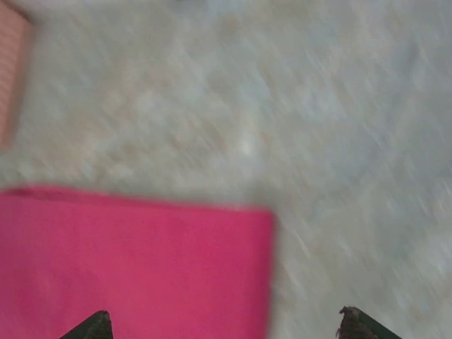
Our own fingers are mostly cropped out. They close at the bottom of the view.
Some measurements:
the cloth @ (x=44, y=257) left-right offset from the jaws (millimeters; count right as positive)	-212
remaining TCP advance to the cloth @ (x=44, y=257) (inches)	10.2
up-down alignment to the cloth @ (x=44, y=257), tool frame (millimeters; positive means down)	156
